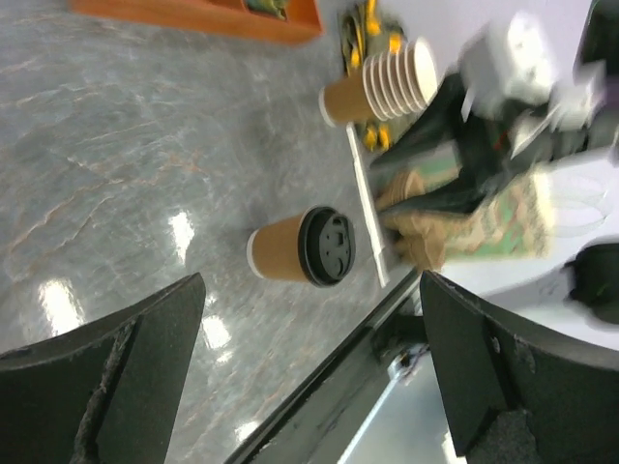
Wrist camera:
If I'm looking through this camera, how far away is the black lid located at (327, 248)? (Unit: mm)
Answer: 389
Tell me how far the end effector's fingertips are from the cup located at (308, 246). (Unit: mm)
Answer: 232
How big is the sideways gap from the hand to the black lid located at (327, 248), and which way? (Unit: mm)
Answer: right by 15
